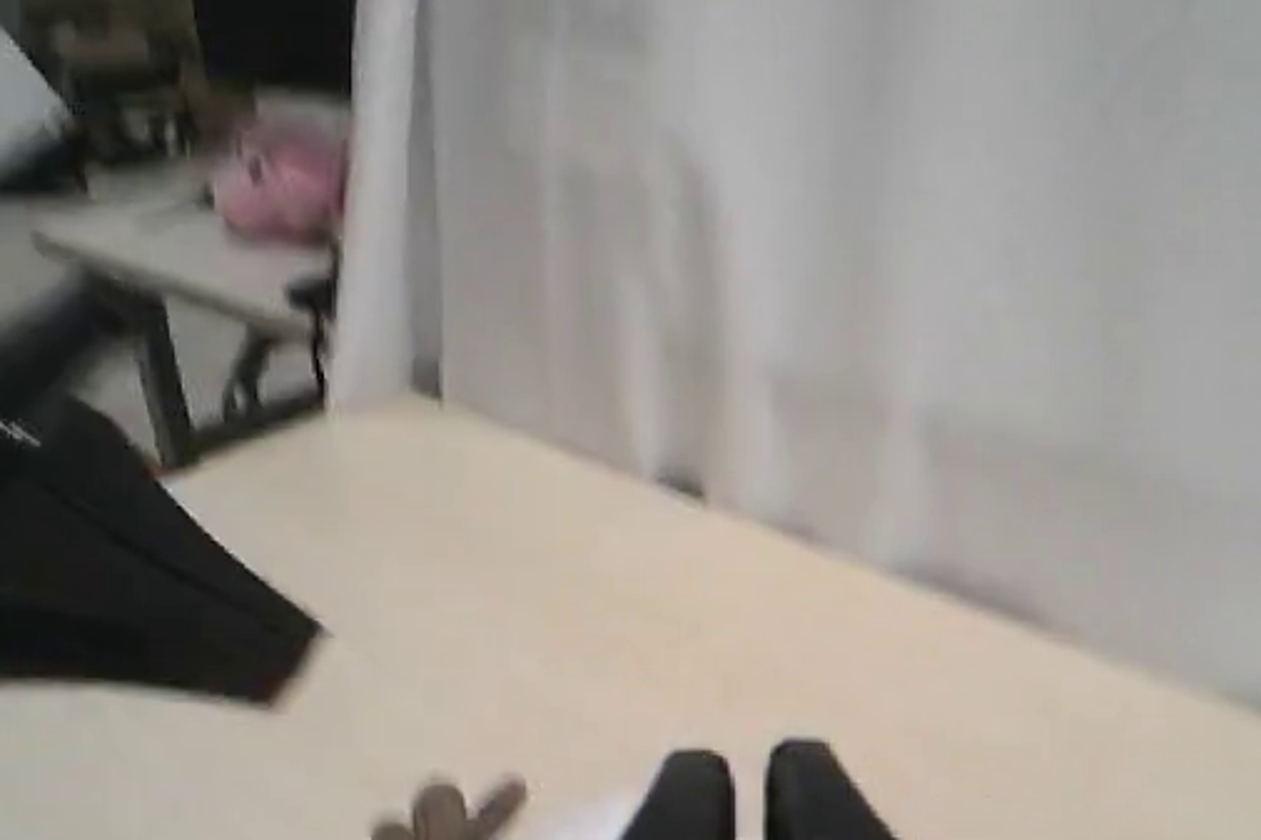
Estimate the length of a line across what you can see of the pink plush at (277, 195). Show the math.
Real size ~ 10.4 cm
Edge pixels: (274, 237), (283, 122)
Size in pixels = sqrt((283 - 274)**2 + (237 - 122)**2) = 115 px
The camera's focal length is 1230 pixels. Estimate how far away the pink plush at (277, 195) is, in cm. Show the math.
Distance = focal length * real size / size in pixels = 1230 * 10.4 / 115 = 111.2 cm
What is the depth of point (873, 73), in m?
0.63
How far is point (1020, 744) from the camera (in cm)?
62.9
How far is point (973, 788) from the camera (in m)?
0.60
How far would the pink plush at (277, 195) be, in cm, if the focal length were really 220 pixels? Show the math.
Distance = focal length * real size / size in pixels = 220 * 10.4 / 115 = 19.9 cm
